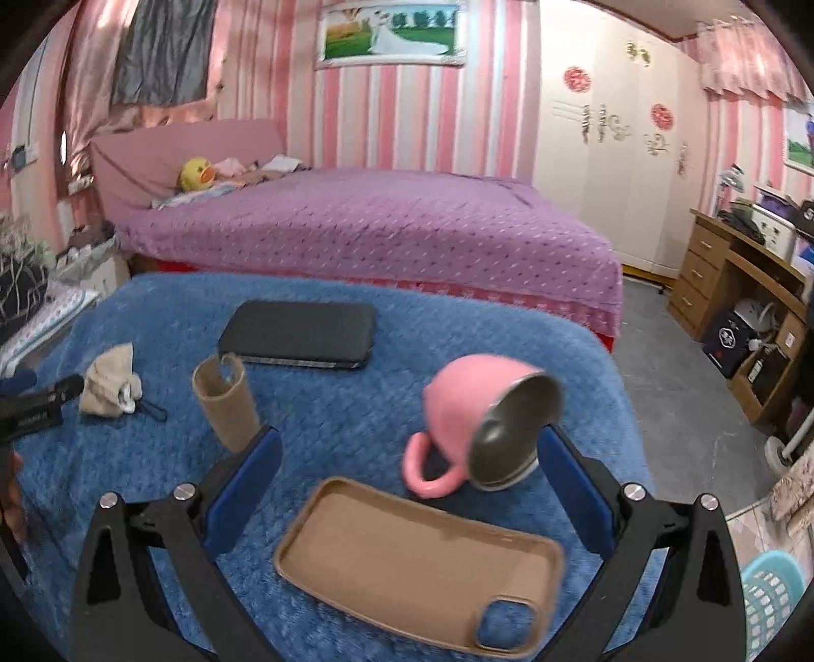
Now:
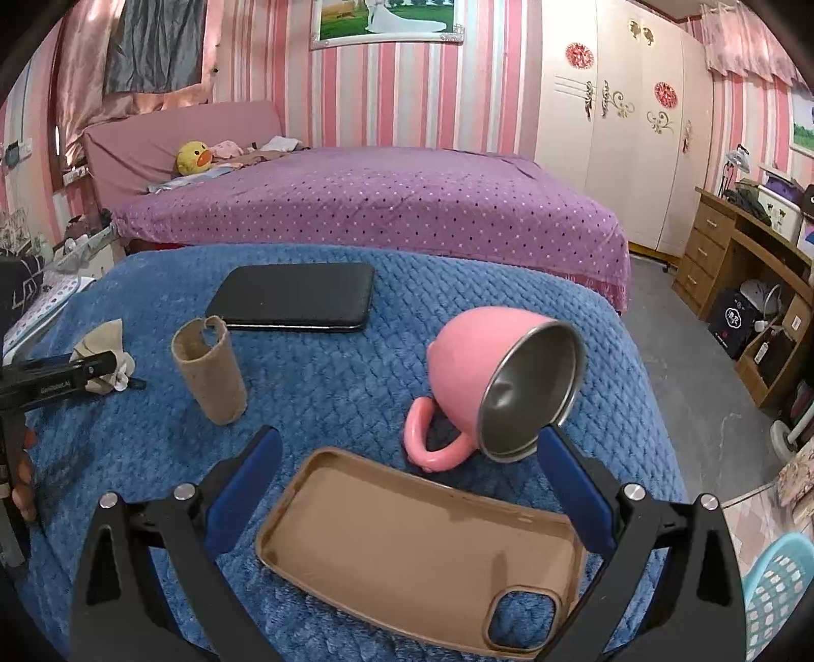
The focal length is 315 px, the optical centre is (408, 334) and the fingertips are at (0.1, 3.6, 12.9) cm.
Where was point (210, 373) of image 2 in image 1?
[228, 408]
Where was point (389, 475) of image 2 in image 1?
[390, 500]
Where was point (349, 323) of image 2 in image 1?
[353, 361]
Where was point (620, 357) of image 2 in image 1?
[603, 393]
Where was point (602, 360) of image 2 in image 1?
[585, 396]
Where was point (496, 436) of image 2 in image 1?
[484, 467]
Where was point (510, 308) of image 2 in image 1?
[500, 353]
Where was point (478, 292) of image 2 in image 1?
[472, 331]
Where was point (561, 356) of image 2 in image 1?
[544, 400]
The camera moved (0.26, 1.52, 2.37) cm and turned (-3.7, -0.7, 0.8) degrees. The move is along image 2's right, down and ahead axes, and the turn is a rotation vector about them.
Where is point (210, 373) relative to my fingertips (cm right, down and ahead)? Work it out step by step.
Same point in image 1: (228, 408)
Lens distortion: too large to triangulate
Depth by eye ≈ 15.0 cm
Right of the camera ≈ -11.1 cm
Down from the camera ≈ 2.2 cm
Offset = (right, down, depth) - fingertips = (-11.1, 2.2, 15.0) - (0.1, 3.6, 12.9) = (-11.2, -1.4, 2.1) cm
Between the fingers? no
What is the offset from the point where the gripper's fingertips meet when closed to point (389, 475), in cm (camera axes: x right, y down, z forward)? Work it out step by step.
Same point in image 1: (390, 500)
Lens distortion: too large to triangulate
Depth by eye ≈ 14.5 cm
Right of the camera ≈ -0.9 cm
Down from the camera ≈ 7.0 cm
Offset = (right, down, depth) - fingertips = (-0.9, 7.0, 14.5) - (0.1, 3.6, 12.9) = (-1.0, 3.4, 1.6) cm
Between the fingers? no
